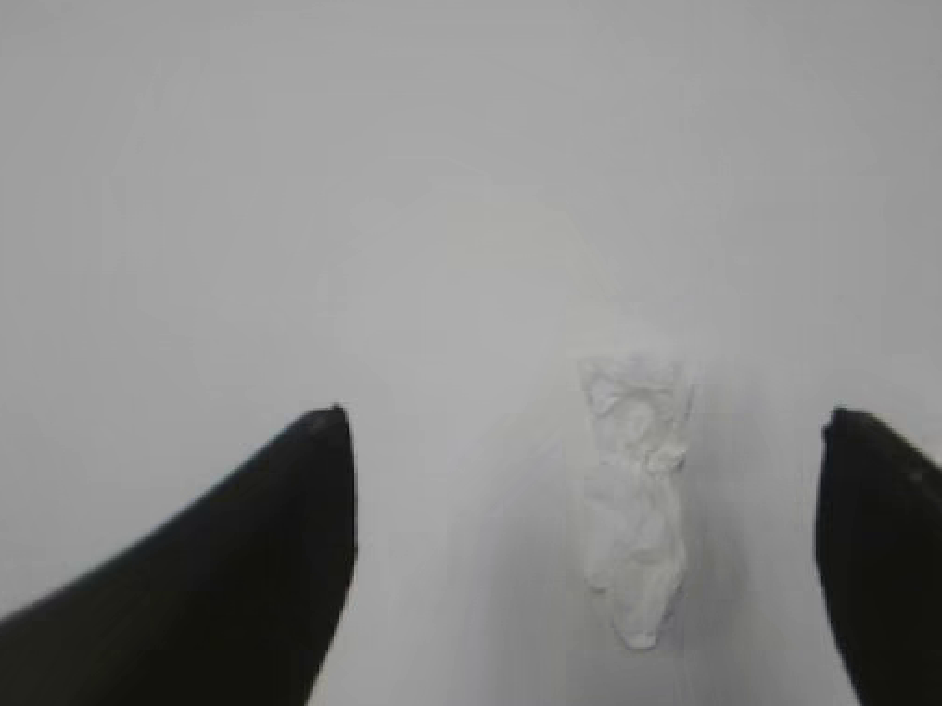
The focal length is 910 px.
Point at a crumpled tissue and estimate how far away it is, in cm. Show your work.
Pixel: (636, 495)
Opposite edges: (636, 356), (636, 649)
Apparent size = 649 - 356 = 293 px
Real size ~ 10.5 cm
Depth = focal length * real size / apparent size = 910 * 10.5 / 293 = 32.6 cm
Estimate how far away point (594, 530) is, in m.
0.34
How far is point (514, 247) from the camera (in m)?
0.39
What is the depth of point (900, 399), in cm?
37.1
